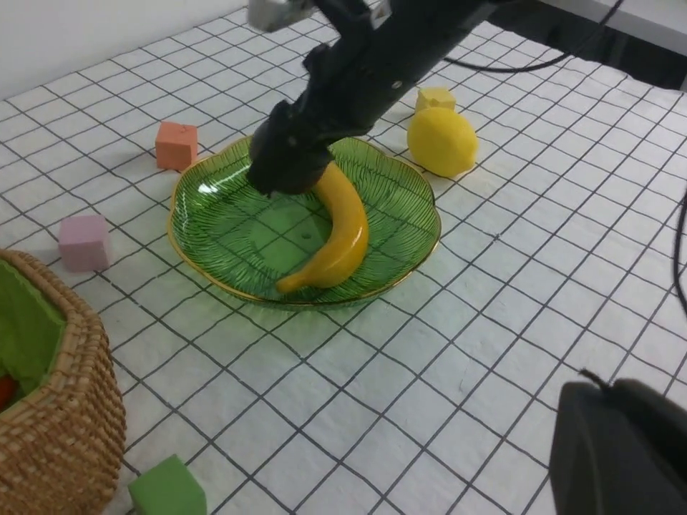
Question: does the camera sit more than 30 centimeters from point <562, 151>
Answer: Yes.

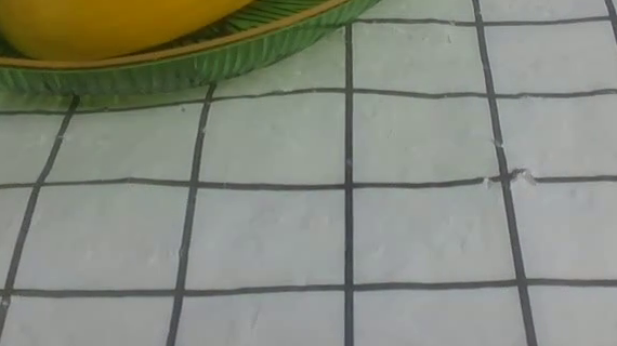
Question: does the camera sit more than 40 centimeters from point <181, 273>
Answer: No.

